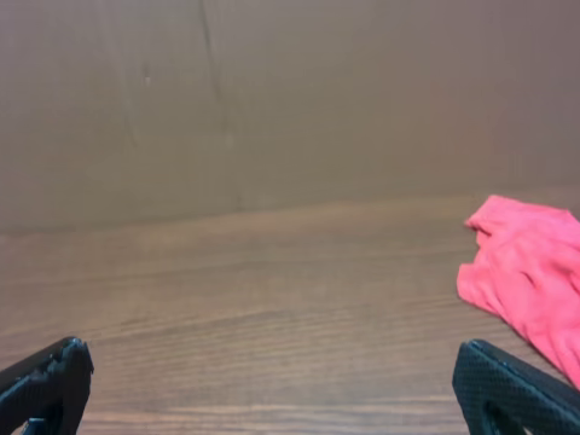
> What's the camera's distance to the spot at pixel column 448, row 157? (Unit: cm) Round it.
It's 63 cm away.
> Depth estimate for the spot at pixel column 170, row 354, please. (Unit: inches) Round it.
16 in.
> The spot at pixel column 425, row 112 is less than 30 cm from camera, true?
no
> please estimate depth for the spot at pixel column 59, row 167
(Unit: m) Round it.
Maybe 0.63 m.
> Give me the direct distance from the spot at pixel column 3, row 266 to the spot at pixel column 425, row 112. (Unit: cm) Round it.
The distance is about 70 cm.
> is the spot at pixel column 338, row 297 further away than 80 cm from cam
no
